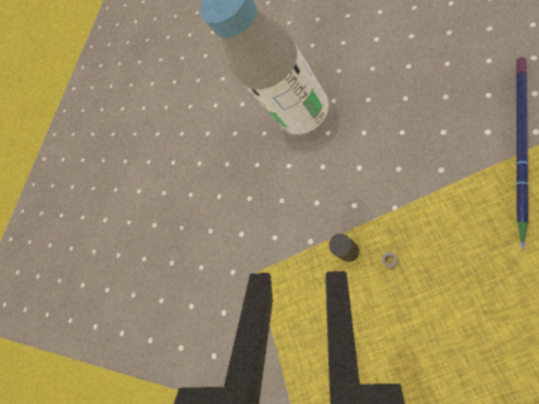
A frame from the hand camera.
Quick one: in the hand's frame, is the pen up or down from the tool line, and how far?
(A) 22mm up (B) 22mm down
(A)
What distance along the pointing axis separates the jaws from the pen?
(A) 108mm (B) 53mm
(A)
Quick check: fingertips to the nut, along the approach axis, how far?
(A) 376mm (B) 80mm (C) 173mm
(B)
